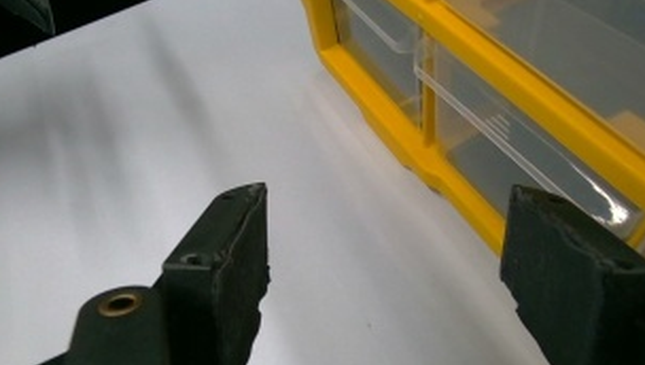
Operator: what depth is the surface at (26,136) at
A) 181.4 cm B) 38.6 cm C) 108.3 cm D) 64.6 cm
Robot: B
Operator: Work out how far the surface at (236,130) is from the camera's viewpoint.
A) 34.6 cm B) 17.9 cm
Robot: A
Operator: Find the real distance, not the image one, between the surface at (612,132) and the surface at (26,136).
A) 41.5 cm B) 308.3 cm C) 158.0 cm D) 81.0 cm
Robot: A
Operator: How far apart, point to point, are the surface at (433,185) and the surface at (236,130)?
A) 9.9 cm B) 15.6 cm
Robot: B
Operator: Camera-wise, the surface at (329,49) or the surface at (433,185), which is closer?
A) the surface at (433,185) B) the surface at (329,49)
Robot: A
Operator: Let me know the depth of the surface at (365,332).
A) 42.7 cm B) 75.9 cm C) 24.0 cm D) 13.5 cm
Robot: C
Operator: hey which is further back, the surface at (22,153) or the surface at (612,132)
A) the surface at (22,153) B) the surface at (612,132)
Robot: A
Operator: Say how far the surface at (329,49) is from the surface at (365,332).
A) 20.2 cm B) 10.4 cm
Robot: A
